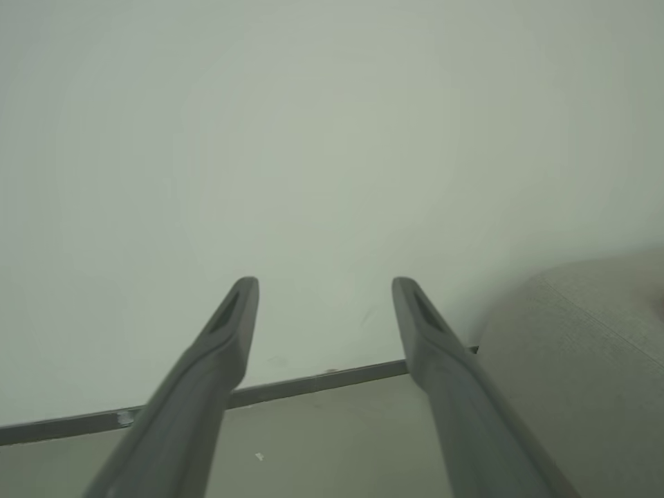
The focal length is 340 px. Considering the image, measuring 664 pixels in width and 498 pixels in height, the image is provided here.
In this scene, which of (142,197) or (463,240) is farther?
(463,240)

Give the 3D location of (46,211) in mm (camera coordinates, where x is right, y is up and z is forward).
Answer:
(-346, 45, 396)

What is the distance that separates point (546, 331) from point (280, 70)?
0.52 metres

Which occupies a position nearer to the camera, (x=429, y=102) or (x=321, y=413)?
(x=429, y=102)

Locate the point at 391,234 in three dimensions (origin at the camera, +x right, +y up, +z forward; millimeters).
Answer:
(98, 24, 553)

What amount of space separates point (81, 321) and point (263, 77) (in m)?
0.43

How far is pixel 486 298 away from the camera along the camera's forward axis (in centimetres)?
70.7

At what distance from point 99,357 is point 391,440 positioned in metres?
0.52

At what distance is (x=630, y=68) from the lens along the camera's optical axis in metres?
0.51

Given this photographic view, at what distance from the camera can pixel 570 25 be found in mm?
445

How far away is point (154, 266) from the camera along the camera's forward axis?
1.542 feet

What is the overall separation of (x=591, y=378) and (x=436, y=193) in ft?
1.08

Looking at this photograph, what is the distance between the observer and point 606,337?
0.43 meters

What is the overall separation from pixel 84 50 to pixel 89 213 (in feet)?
0.61

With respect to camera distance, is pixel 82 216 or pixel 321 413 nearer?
pixel 82 216

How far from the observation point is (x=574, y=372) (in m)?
0.46

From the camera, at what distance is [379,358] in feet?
2.34

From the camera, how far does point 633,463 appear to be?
1.243 feet

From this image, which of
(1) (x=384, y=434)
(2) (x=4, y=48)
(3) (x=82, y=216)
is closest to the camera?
(2) (x=4, y=48)

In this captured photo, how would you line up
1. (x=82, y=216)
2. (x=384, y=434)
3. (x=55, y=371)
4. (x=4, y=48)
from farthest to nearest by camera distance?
(x=384, y=434) > (x=55, y=371) > (x=82, y=216) > (x=4, y=48)

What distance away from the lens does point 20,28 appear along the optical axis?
303 millimetres

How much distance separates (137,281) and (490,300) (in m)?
0.66

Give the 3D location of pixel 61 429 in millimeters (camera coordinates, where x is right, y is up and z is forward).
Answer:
(-470, -315, 569)
